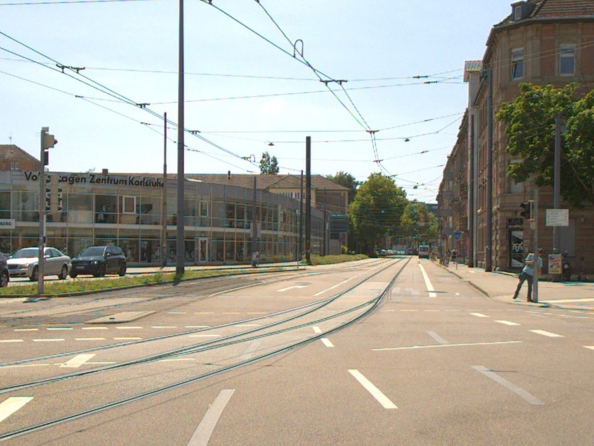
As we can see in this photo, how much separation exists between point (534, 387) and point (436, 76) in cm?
1405

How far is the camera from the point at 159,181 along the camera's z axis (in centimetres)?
7564

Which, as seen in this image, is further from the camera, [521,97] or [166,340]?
[521,97]

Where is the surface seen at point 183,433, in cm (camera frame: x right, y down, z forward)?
(-93, 163, 708)

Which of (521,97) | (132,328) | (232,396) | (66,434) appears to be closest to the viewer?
(66,434)

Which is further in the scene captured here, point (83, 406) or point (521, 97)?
point (521, 97)

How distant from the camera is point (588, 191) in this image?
57.1m

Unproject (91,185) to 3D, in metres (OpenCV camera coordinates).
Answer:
(-16.75, -2.94, 70.96)

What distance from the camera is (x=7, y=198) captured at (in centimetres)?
7159

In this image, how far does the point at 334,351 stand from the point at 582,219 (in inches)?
1858

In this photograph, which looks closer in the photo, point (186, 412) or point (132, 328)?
point (186, 412)

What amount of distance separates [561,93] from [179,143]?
21032 mm

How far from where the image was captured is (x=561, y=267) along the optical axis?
46.6m

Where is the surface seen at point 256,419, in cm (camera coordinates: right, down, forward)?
(-36, 165, 774)

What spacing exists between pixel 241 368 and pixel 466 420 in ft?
14.0

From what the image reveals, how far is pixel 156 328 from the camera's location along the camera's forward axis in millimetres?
16758

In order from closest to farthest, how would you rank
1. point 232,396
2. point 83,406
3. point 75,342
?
point 83,406
point 232,396
point 75,342

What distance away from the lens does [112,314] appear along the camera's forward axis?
19.2m

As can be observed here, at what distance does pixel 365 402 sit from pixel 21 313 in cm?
1356

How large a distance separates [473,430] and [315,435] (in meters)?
1.33

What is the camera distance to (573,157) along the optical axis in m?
48.2

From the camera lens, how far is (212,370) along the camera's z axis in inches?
443

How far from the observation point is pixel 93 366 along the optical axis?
11.4 meters
